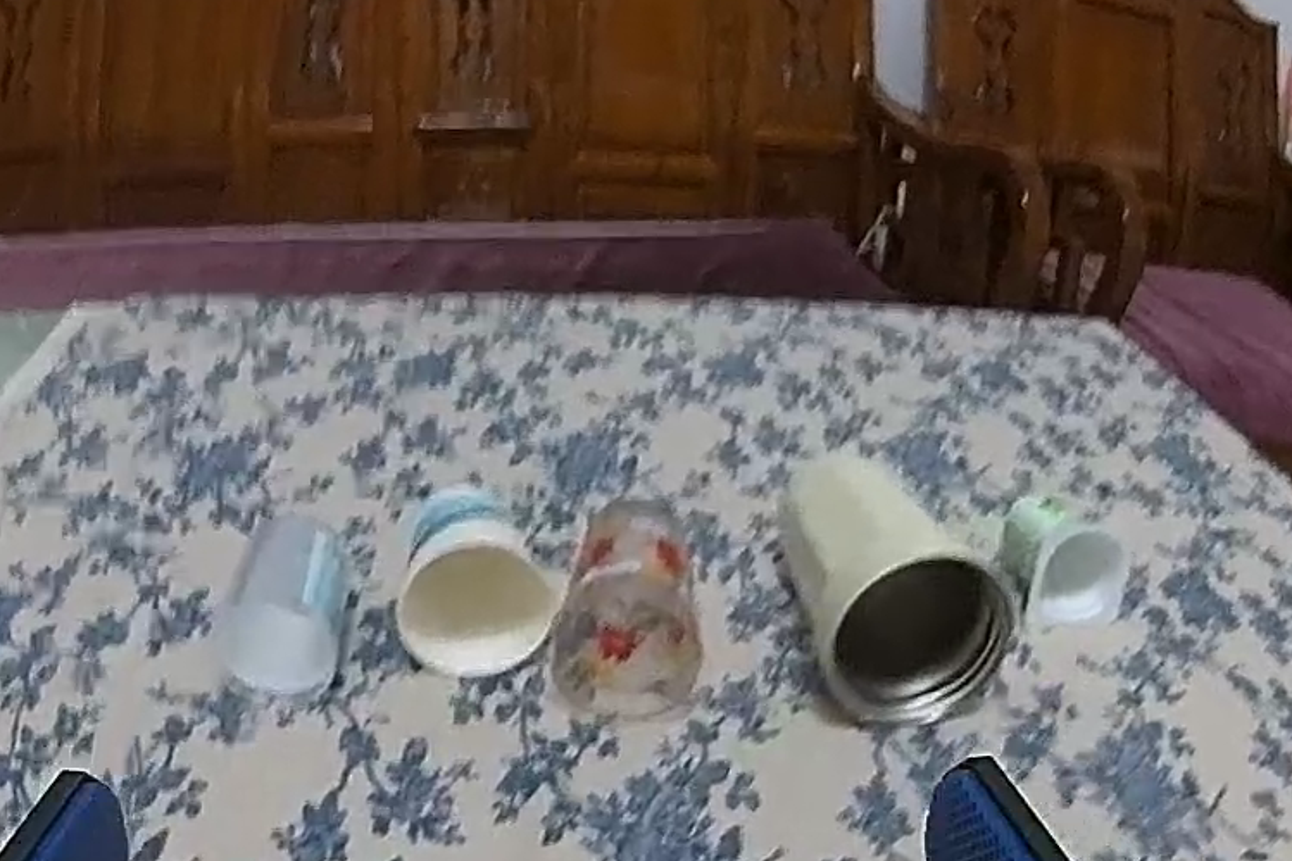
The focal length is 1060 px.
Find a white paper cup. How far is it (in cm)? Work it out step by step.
Pixel: (478, 601)
Opposite edges: (400, 634), (525, 545)
Apparent span = sqrt((525 - 400)^2 + (634 - 545)^2) = 153 px
Actual span: about 7.1 cm
Depth = focal length * actual span / apparent span = 1060 * 7.1 / 153 = 49.2 cm
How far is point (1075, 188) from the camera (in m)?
1.051
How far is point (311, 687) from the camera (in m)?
0.477
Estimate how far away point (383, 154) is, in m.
1.485
